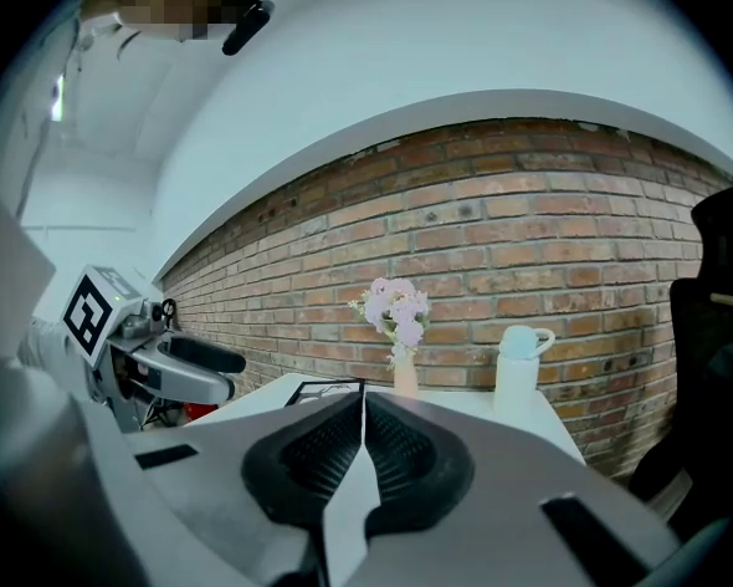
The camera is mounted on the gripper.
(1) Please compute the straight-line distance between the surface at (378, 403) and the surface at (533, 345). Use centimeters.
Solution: 34.2cm
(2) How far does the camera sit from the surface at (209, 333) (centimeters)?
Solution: 98.0cm
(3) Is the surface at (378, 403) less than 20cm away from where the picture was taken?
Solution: Yes
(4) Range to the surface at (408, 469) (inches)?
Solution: 2.5in
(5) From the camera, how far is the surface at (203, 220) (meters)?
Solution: 0.661m
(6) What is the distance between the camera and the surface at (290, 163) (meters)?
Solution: 0.459m
